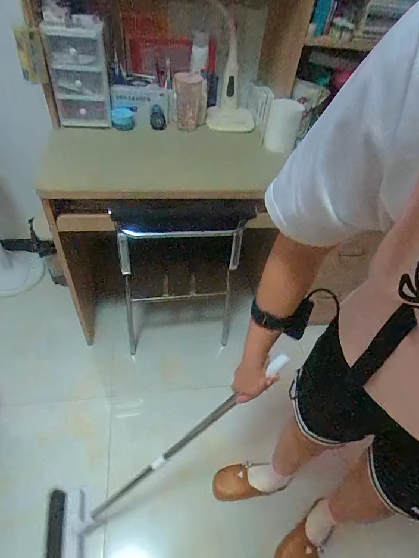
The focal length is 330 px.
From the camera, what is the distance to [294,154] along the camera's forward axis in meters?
0.346

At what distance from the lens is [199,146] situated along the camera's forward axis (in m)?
1.110

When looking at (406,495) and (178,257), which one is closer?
(406,495)

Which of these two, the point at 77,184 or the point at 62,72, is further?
the point at 77,184

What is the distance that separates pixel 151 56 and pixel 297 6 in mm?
558

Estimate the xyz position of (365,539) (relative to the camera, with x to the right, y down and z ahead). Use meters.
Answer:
(0.539, 0.905, 1.149)

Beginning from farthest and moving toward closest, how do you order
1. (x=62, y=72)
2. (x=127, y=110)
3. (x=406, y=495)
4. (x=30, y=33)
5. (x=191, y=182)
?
(x=191, y=182), (x=127, y=110), (x=62, y=72), (x=30, y=33), (x=406, y=495)

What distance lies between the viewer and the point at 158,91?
3.477 feet

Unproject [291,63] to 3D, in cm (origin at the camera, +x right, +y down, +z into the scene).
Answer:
(25.7, -67.8, 104.2)

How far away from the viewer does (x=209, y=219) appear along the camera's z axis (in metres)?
0.884

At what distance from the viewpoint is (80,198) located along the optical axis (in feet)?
2.771

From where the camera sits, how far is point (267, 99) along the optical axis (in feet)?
3.581

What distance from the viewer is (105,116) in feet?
3.360

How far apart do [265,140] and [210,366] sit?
3.044 ft

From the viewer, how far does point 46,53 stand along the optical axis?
857 mm

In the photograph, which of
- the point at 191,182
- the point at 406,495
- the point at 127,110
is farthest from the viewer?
the point at 191,182

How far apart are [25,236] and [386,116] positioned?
156.3 centimetres

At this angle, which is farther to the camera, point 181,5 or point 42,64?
point 181,5

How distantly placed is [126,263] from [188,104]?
21.19 inches

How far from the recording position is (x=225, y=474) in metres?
1.057

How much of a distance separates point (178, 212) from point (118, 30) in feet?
2.090

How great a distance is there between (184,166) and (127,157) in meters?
0.190

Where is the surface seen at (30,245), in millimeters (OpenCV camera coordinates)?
(-882, -162, 1629)
